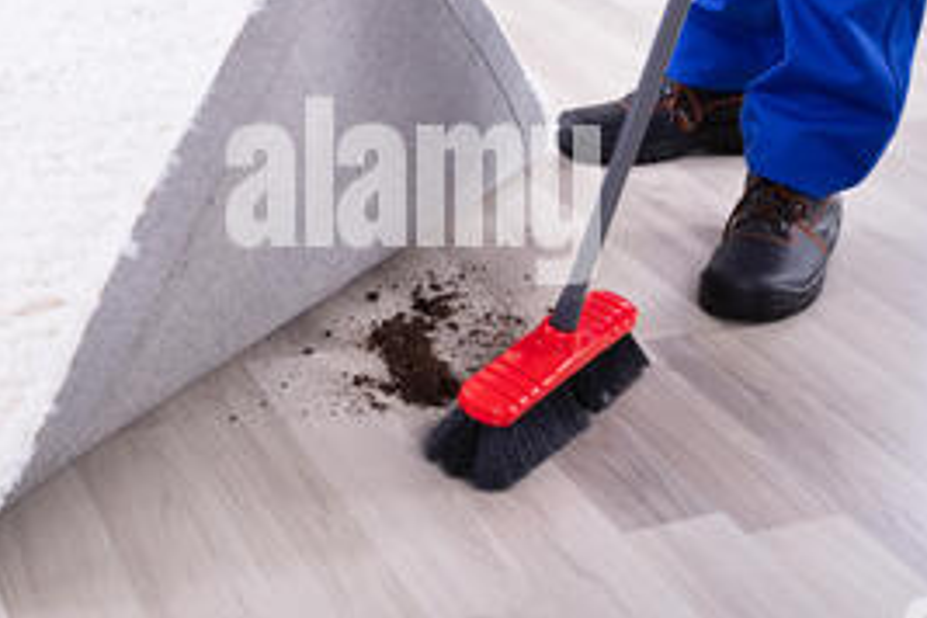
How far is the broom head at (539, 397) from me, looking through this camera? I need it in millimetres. The broom head at (539, 397) sits about 1884 mm away.
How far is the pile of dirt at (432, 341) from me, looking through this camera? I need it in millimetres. The pile of dirt at (432, 341) sits about 2082 mm away.
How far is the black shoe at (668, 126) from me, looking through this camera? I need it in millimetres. The black shoe at (668, 126) sits about 2491 mm away.
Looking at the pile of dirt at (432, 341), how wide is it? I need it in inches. 5.3 in, roughly.
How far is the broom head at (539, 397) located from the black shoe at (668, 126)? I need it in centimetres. roughly 68.0 cm
